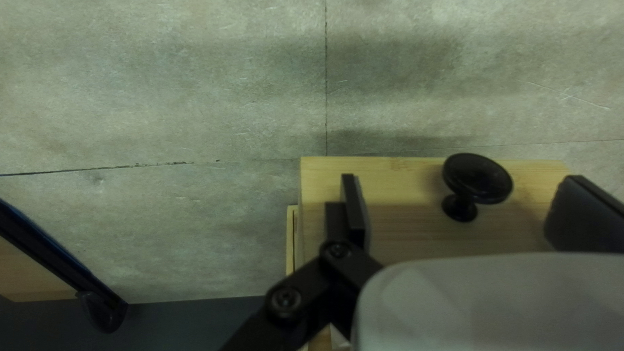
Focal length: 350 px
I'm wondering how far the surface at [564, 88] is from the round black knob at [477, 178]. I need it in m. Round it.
It comes to 0.17 m.
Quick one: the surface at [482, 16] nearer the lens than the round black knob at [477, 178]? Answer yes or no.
no
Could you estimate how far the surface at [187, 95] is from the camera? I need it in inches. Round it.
About 10 in.
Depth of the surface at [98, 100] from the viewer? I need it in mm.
249 mm from the camera.
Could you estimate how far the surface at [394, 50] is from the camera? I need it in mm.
I'd say 230 mm.
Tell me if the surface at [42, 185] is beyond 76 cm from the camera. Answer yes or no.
no
